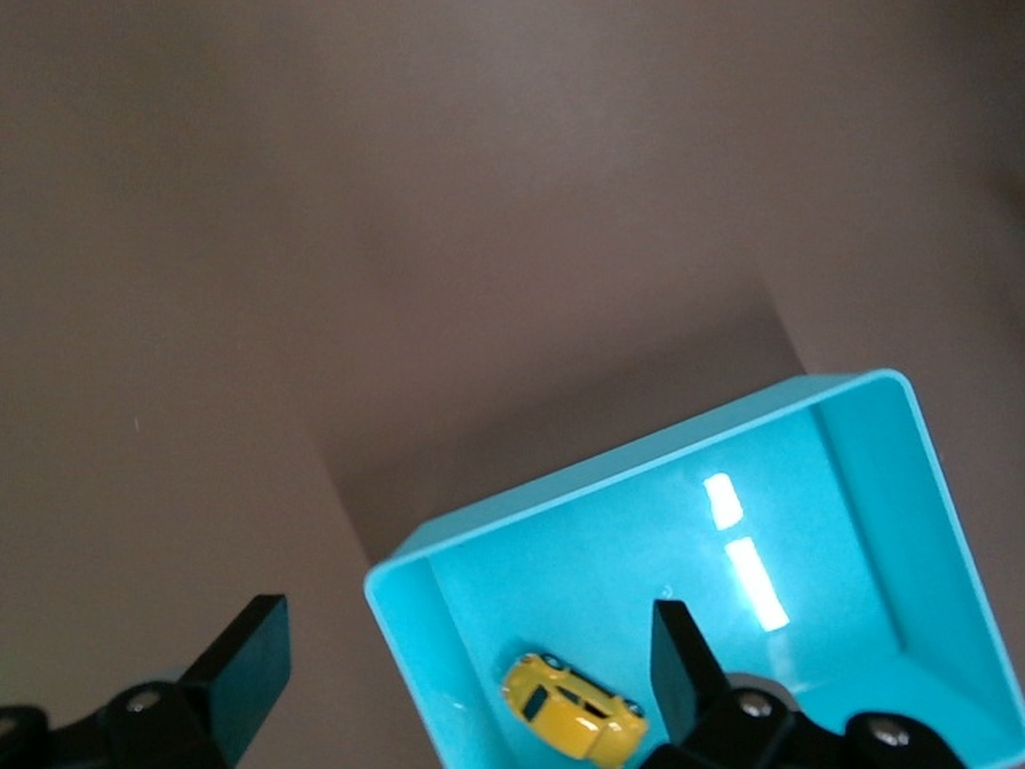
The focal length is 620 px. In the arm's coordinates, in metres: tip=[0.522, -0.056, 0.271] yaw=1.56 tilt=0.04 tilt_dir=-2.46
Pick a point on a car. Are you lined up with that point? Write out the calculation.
Car: at (574, 708)
Where the gripper would land: (506, 438)
Gap right in the image ≈ 0.044 m
Gap up in the image ≈ -0.174 m
Image right, in the arm's axes = (cos(yaw), sin(yaw)) = (cos(1.56), sin(1.56)) = (0.011, 1.000)
Image up, in the arm's axes = (-sin(yaw), cos(yaw)) = (-1.000, 0.011)
Move = gap right × image right + gap up × image up = 0.044 × (0.011, 1.000) + (-0.174) × (-1.000, 0.011) = (0.174, 0.042) m
Target = tip + move = (0.522, -0.056) + (0.174, 0.042) = (0.696, -0.014) m
Distance to move = √(0.174² + 0.042²) = 0.179 m
Lined up (within 0.02 m)? 0.179 ≥ 0.02, so no
